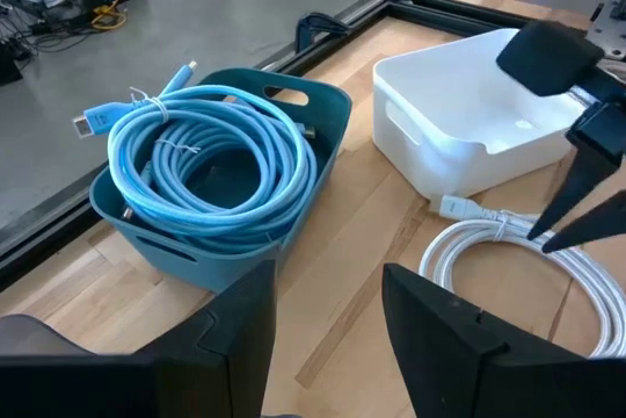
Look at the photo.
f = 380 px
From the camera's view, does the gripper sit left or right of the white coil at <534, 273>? left
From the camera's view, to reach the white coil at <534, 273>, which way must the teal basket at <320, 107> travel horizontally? right
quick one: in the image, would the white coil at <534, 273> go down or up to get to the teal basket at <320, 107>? up
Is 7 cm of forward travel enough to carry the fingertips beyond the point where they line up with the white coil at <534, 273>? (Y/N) N.
